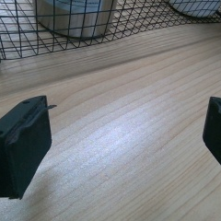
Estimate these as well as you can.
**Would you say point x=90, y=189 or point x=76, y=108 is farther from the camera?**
Point x=76, y=108.

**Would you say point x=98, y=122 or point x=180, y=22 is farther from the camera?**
Point x=180, y=22.

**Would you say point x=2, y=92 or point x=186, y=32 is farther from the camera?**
Point x=186, y=32.

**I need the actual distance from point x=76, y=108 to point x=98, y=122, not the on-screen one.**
2.1cm.

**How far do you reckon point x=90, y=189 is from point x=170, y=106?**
10.4cm.

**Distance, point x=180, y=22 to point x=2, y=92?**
25.4cm.

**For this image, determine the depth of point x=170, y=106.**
18.2cm.

